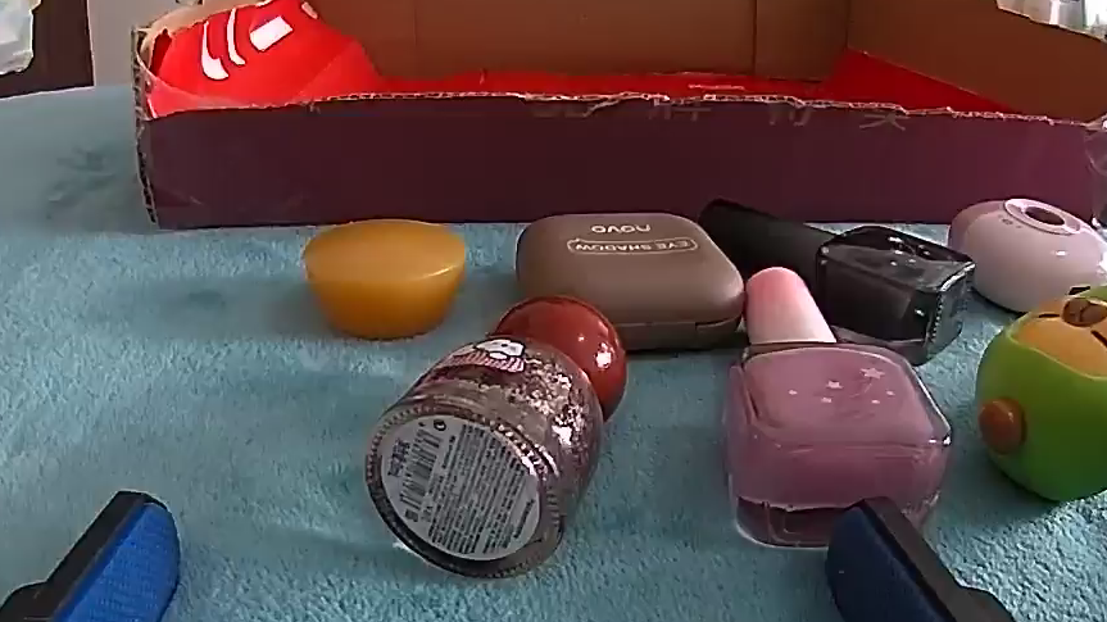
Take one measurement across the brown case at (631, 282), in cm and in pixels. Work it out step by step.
Actual size ≈ 4.9 cm
Endpoints: (518, 282), (742, 282)
Apparent size = 742 - 518 = 224 px
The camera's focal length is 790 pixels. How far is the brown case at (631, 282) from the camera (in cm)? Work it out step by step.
Distance from the camera = focal length · actual size / apparent size = 790 · 4.9 / 224 = 17.3 cm
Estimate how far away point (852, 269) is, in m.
0.169
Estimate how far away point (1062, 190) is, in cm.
23.7
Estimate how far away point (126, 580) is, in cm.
8.9
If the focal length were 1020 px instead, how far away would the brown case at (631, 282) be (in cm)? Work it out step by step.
Distance from the camera = focal length · actual size / apparent size = 1020 · 4.9 / 224 = 22.3 cm
